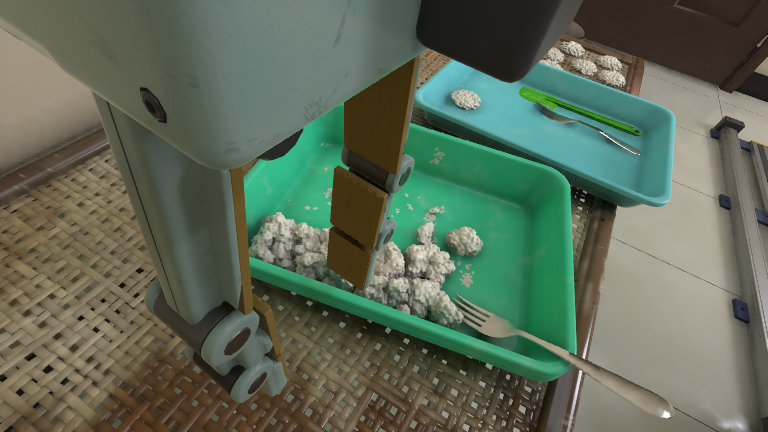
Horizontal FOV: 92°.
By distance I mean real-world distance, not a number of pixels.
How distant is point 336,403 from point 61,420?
0.671ft

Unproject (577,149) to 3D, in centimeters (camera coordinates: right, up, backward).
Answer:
(30.5, 10.5, -58.2)

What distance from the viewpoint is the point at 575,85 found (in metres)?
0.664

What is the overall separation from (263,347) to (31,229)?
0.377m

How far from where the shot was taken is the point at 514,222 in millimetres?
457

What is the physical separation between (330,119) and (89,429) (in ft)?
1.256

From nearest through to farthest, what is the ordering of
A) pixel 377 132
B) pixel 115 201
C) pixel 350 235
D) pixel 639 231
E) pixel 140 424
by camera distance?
pixel 377 132 → pixel 350 235 → pixel 140 424 → pixel 115 201 → pixel 639 231

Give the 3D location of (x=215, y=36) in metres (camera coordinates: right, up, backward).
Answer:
(-0.016, 0.017, -0.034)

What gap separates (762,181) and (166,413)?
1777 millimetres

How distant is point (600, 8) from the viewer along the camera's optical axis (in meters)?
1.791

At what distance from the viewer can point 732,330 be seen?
879mm

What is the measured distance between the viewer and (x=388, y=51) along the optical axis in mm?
62

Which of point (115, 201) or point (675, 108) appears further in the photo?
point (675, 108)

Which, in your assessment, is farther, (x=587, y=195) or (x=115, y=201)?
(x=587, y=195)

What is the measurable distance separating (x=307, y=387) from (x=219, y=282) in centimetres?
24.1

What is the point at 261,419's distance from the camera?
0.296 meters

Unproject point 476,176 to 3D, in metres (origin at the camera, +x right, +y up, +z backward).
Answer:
(0.119, 0.051, -0.473)

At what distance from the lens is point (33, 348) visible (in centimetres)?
30.4

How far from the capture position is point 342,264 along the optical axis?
0.796 feet

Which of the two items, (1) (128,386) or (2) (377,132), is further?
(1) (128,386)

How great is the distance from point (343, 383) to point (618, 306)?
814mm

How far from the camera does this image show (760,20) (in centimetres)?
155.7

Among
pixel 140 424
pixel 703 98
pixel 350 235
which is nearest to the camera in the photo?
pixel 350 235
